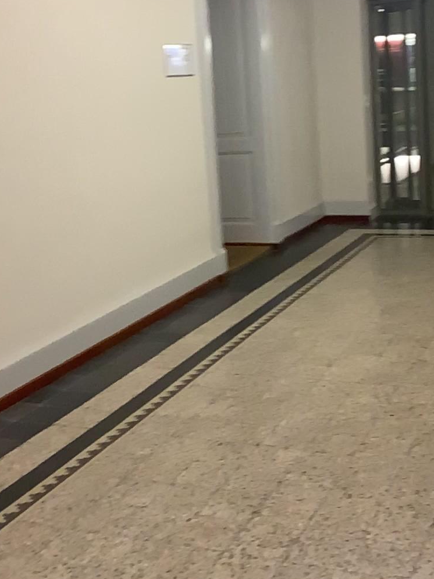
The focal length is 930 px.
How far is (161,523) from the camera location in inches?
130

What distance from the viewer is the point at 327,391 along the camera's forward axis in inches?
173

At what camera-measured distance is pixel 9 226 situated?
4.55 meters

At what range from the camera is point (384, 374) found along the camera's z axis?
4562 millimetres

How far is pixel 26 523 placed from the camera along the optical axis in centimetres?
336

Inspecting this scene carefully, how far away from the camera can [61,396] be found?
4602 millimetres

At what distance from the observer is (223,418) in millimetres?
4173

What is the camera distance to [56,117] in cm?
484

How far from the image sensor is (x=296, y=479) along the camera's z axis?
3548 mm
